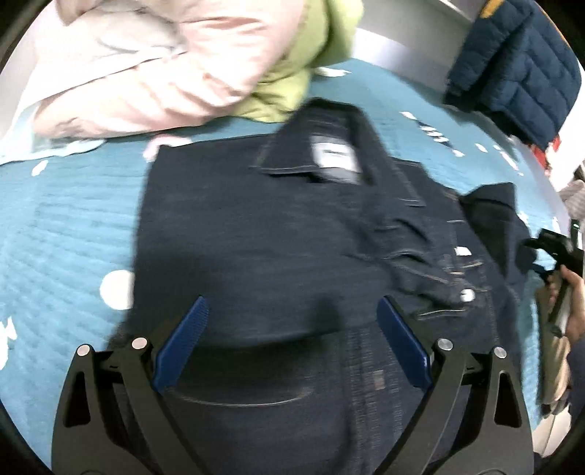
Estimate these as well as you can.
Give a pixel on a dark navy denim jacket, and its distance along the optical axis in millimetres.
[256, 227], 185 millimetres
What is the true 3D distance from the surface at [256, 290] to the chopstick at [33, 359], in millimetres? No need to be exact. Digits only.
not in frame
